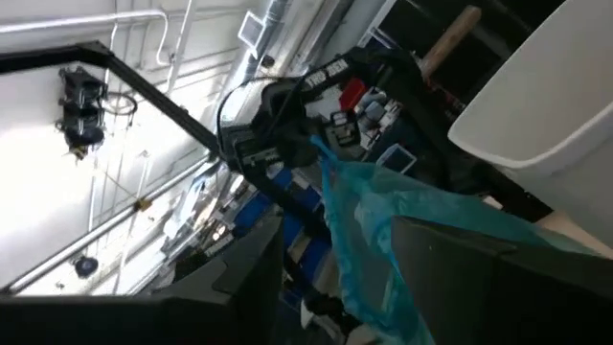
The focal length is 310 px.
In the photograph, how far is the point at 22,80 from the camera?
225.8 cm

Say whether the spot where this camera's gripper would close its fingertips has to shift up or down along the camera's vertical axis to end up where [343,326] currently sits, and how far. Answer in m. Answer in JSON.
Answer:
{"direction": "down", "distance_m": 0.444}

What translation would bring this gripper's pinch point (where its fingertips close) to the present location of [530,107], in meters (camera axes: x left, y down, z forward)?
(-0.234, -0.092, 0.227)

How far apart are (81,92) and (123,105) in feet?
1.64

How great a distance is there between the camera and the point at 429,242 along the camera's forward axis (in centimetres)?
8.0

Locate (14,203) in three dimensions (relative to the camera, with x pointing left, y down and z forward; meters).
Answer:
(2.683, 0.265, 2.813)

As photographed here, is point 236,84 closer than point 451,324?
No

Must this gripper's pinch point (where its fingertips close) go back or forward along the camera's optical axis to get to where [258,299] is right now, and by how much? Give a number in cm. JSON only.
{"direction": "back", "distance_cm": 3.1}

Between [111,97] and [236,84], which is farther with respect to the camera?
[236,84]

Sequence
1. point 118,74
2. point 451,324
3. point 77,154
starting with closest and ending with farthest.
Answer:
point 451,324 < point 118,74 < point 77,154

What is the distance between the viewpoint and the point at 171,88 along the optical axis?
3.62 metres

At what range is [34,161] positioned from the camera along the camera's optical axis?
8.934ft

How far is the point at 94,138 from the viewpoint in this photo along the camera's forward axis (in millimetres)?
2818

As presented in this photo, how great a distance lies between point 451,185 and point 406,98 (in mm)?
193

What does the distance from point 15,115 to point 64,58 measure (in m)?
2.33

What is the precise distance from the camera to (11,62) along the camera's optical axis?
642 mm

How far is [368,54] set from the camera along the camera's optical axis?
0.61 metres

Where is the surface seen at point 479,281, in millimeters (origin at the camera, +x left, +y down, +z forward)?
(-35, 22, 63)

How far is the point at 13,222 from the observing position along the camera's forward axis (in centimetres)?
293.4

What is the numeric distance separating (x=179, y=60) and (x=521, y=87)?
3.71 m

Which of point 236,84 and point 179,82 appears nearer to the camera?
point 179,82

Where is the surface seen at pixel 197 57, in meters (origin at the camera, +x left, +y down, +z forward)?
(1.354, -1.443, 3.808)

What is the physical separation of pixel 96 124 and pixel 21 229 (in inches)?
56.39

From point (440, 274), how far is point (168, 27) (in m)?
3.67

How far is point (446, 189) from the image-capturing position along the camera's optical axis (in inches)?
24.24

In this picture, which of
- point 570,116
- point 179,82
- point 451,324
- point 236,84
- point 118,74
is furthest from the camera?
point 236,84

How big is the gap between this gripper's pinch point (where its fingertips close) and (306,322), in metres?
1.65
